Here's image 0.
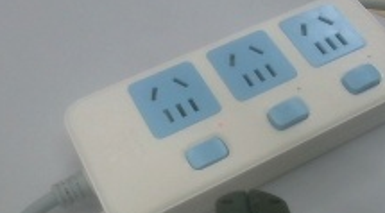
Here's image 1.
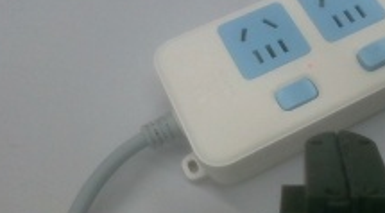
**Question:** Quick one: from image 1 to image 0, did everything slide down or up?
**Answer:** down

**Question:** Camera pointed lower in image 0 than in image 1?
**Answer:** no

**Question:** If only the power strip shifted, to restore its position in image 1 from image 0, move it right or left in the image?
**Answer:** right

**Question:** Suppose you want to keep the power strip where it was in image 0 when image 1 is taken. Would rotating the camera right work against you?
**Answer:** no

